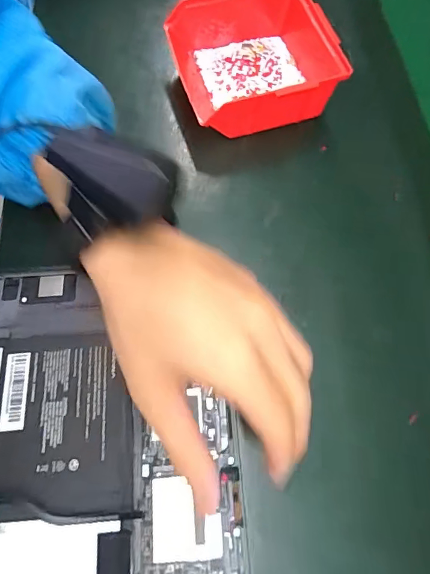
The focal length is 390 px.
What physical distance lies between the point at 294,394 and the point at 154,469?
105 millimetres

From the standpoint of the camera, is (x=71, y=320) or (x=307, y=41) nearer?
(x=71, y=320)

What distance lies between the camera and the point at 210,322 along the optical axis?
20.3cm

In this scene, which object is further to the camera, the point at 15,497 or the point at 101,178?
the point at 15,497

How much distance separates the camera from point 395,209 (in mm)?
348

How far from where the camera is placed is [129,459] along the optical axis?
0.900ft

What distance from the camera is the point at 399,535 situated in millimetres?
317

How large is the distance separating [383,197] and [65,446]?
31.0cm

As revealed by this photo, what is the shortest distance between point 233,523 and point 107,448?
8.4 centimetres

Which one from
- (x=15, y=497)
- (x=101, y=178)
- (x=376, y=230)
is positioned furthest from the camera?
(x=376, y=230)

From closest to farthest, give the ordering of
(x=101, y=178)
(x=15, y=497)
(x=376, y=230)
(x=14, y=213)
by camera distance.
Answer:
(x=101, y=178), (x=15, y=497), (x=14, y=213), (x=376, y=230)

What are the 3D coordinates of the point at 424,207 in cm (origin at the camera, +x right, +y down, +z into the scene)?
(18.6, -7.9, 34.5)

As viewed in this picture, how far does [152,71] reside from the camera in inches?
13.70

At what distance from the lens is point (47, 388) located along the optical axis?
275 mm

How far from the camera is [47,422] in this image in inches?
10.70

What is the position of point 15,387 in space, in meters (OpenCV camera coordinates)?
(-0.127, 0.055, 0.273)

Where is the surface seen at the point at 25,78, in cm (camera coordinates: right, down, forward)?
(-12.4, -13.8, 22.4)

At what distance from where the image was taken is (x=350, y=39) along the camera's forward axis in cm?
38.5

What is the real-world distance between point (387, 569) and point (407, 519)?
0.031 metres

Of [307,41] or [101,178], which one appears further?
[307,41]

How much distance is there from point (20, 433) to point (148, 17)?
1.257 ft

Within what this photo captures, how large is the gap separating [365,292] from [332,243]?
0.046m

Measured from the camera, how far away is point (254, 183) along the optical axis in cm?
33.6
